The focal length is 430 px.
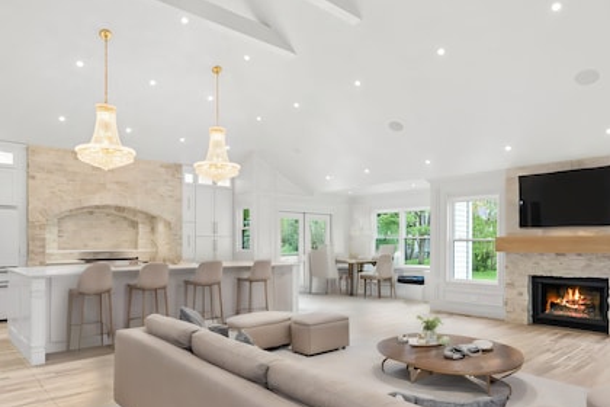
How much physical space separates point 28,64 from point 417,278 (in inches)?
316

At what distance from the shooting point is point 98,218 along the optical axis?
27.9 ft

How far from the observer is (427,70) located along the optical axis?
18.3 ft

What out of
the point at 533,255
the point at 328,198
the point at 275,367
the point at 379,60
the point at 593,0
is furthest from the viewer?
the point at 328,198

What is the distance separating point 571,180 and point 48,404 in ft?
22.5

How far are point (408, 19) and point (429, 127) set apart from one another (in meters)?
1.97

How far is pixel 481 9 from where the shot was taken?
15.0ft

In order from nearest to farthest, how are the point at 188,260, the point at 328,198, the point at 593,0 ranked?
the point at 593,0 → the point at 188,260 → the point at 328,198

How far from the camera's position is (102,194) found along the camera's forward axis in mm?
7976

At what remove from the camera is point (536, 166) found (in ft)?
22.2

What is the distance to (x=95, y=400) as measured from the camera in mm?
3420

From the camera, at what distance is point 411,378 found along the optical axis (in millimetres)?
3858

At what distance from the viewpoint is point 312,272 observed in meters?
10.2

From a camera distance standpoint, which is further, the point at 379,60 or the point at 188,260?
the point at 188,260

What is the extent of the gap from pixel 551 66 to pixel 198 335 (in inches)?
185

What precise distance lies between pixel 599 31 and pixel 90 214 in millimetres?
8314

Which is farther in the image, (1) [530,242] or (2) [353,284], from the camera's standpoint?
(2) [353,284]

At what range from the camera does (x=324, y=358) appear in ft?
15.3

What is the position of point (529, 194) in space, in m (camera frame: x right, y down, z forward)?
(3.47, -0.13, 6.78)

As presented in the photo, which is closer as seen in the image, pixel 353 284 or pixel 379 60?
pixel 379 60

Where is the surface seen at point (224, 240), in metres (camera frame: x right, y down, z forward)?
(-1.80, 0.85, 9.61)

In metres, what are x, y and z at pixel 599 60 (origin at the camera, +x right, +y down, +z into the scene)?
(3.07, -1.48, 4.69)

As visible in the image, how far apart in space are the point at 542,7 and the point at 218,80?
460cm
